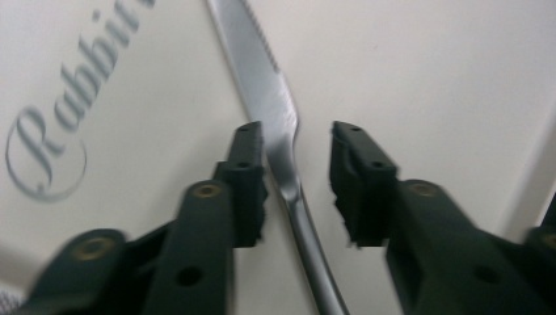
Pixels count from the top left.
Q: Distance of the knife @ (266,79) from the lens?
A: Around 130mm.
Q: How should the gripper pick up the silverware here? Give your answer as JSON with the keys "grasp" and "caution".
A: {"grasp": "close the fingers across the narrow handle", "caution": "keep the serrated edge away from people and avoid scraping the surface below"}
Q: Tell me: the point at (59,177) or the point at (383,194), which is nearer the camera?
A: That's the point at (383,194).
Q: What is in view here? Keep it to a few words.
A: A metal table knife, a pale surface with lettering, black gripper fingers
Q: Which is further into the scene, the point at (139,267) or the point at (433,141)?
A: The more distant is the point at (433,141).
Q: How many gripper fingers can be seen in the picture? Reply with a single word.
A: Two
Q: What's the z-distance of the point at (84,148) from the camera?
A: Looks like 117mm.
